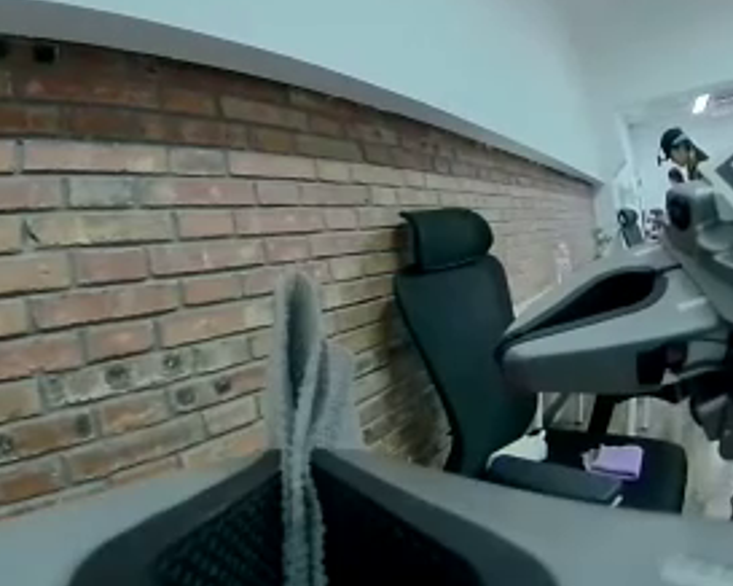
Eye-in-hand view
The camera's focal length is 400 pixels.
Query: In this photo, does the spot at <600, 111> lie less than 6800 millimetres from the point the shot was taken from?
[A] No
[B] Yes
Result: [B]
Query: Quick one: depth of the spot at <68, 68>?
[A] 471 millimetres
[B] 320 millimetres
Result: [A]
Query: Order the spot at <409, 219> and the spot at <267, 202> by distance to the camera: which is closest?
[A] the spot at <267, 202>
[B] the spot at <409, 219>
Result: [A]
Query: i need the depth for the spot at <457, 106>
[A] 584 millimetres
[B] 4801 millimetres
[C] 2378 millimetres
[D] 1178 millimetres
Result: [D]
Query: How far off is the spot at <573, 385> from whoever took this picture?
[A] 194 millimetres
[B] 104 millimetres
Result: [A]
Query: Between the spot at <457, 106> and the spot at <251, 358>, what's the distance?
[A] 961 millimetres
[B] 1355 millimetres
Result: [A]
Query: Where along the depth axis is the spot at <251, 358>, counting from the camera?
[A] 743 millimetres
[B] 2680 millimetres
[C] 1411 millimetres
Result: [A]
